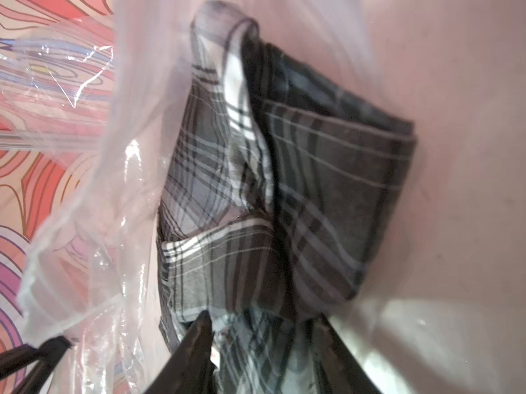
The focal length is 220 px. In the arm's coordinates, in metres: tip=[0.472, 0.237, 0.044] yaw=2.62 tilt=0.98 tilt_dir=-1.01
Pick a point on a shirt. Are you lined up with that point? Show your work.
Shirt: pixel (294, 204)
Where the gripper would land if lowered straight down: (263, 322)
Error right in the image ≈ 0.007 m
Error up in the image ≈ 0.048 m
Image right, in the arm's axes = (cos(yaw), sin(yaw)) = (cos(2.62), sin(2.62)) = (-0.867, 0.498)
Image up, in the arm's axes = (-sin(yaw), cos(yaw)) = (-0.498, -0.867)
Move = error right × image right + error up × image up = 0.007 × (-0.867, 0.498) + 0.048 × (-0.498, -0.867) = (-0.030, -0.038) m
New position = tip + move = (0.472, 0.237) + (-0.030, -0.038) = (0.442, 0.199) m
Length of the move = √((-0.030)² + (-0.038)²) = 0.048 m
Lined up (within 0.02 m)? 0.048 ≥ 0.02, so no
